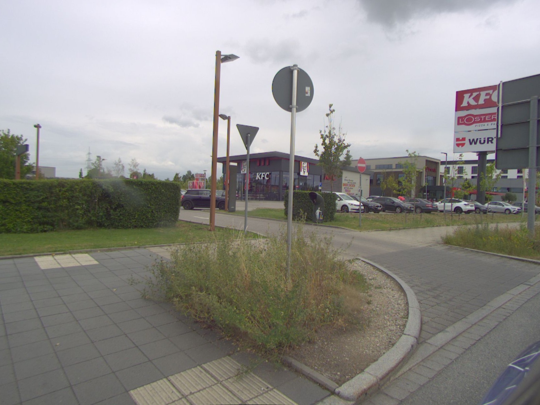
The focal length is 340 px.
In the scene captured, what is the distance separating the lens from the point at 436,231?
14.0m

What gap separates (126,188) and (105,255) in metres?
4.13

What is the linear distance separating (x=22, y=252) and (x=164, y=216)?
525 cm

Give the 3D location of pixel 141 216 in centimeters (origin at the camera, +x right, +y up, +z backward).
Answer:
(-410, -42, -1042)

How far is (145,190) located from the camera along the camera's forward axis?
1041 centimetres

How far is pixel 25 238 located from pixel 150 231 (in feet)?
10.3

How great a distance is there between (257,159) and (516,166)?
1493 inches

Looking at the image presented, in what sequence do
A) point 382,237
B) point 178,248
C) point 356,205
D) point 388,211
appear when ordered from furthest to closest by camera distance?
point 388,211 → point 356,205 → point 382,237 → point 178,248

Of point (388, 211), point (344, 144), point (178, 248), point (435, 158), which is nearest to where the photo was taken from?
point (178, 248)

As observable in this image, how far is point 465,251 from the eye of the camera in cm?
938

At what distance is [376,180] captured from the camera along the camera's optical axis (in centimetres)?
7368

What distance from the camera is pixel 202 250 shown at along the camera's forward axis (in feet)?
23.9

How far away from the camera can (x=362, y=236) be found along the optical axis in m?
11.6

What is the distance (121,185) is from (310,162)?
41897mm

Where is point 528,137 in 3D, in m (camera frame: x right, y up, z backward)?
(10.16, 2.48, -13.82)

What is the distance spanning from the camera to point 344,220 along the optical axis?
16.9 meters

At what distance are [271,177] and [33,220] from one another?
39.9m

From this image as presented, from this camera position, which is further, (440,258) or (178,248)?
(440,258)

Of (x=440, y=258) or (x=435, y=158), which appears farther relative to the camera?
(x=435, y=158)

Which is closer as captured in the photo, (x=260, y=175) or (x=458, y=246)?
(x=458, y=246)

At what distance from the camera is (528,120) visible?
13.8m

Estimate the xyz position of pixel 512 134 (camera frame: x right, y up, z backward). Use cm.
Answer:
(984, 266, -1423)

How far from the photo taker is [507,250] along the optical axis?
31.3ft
